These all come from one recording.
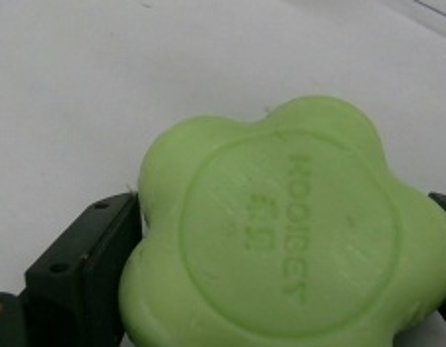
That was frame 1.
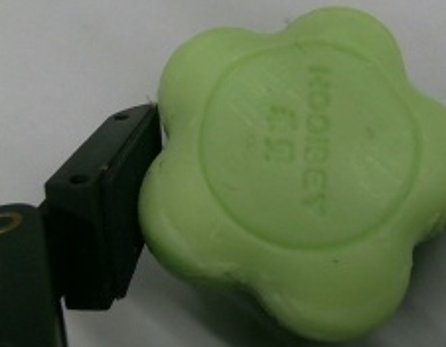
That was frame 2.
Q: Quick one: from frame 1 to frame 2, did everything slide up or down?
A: up
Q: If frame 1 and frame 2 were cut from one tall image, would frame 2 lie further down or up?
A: down
